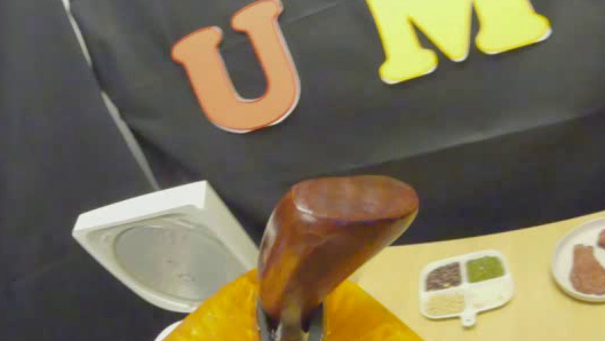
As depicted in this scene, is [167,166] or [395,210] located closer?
[395,210]

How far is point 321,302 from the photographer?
11.4 cm

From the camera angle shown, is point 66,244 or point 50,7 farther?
point 66,244

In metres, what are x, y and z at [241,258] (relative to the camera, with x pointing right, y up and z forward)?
(-0.072, -0.121, 0.428)

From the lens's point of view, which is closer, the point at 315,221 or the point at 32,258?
the point at 315,221

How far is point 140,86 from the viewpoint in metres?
0.885

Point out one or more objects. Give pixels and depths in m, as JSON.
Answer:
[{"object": "spoon", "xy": [328, 242], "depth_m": 0.078}]

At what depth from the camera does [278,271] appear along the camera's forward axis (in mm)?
93

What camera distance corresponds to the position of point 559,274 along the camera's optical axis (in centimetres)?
48.5

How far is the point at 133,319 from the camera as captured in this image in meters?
1.181

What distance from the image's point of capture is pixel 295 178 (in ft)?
3.016

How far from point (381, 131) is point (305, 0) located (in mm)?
369

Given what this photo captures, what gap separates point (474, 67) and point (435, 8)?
0.156m

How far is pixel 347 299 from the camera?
122 millimetres

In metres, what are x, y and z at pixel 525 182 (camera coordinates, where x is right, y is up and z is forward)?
(0.482, -0.045, 0.692)

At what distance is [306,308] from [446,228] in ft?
2.598

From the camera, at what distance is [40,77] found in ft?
2.739

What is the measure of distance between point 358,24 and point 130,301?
124.2 cm
